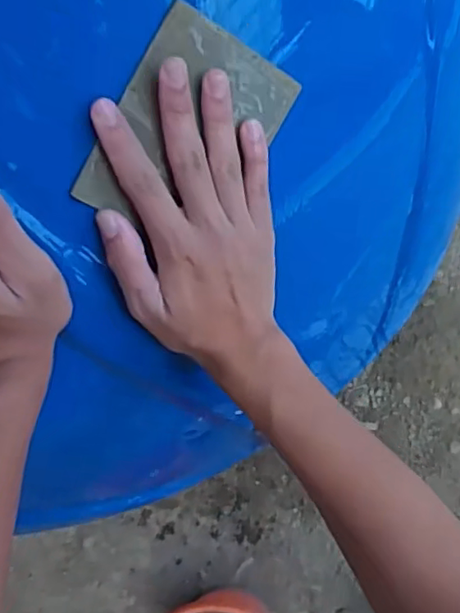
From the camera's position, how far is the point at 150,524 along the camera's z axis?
1089mm

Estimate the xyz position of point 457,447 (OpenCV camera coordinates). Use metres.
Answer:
(0.390, 0.243, 1.001)

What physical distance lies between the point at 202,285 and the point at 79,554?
91.8 cm

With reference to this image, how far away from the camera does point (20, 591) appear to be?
1114 mm

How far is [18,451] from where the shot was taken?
12.44 inches

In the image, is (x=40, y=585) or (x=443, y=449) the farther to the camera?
(x=40, y=585)

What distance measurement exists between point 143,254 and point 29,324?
7.4 centimetres

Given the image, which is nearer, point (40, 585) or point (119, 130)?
point (119, 130)

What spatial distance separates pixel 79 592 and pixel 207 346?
36.45 inches

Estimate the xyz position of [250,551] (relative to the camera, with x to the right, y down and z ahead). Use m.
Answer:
(0.037, 0.438, 1.055)

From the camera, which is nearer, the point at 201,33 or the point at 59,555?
the point at 201,33

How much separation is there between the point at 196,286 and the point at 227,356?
49 millimetres

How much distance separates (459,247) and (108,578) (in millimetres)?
862

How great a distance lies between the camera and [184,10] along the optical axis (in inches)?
12.23

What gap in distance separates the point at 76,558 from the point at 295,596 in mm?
405

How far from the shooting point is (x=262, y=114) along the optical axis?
34.9 centimetres

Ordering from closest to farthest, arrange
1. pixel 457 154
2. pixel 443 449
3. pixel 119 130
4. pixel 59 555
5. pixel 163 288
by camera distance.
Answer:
pixel 119 130 < pixel 163 288 < pixel 457 154 < pixel 443 449 < pixel 59 555

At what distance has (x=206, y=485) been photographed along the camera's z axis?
1.066 m

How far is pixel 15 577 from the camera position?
1.107 metres

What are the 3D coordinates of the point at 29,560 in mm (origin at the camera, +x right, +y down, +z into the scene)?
(-369, 469, 1113)

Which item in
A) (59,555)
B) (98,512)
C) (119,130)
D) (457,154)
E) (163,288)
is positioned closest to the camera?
(119,130)

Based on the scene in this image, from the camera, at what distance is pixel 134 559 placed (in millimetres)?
1093

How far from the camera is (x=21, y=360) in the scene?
32.3 cm
